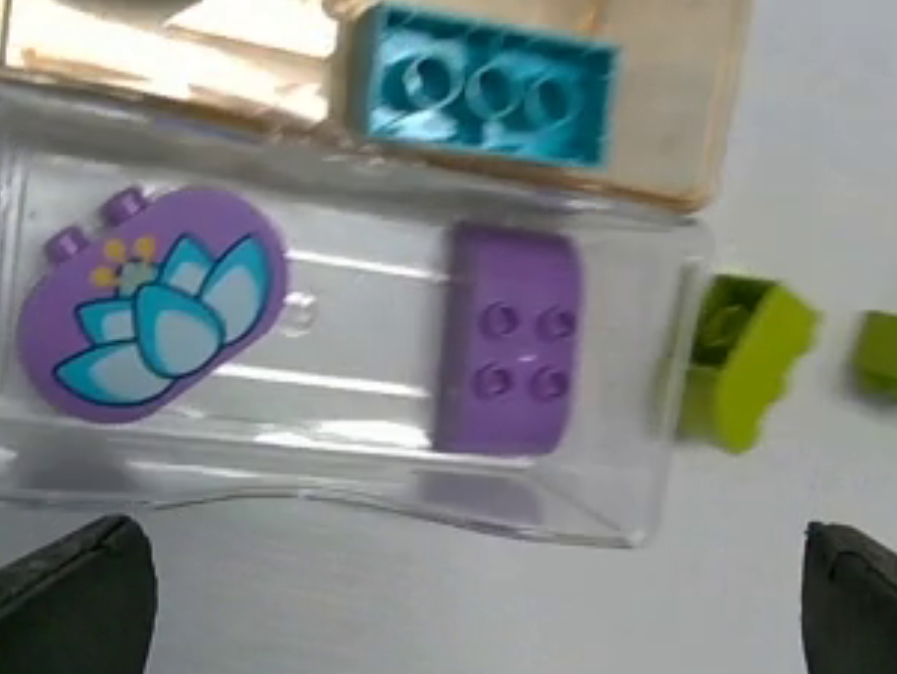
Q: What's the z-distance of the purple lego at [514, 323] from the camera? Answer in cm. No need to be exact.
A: 31 centimeters
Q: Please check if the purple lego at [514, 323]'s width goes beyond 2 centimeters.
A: yes
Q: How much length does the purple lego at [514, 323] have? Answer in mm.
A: 59 millimeters
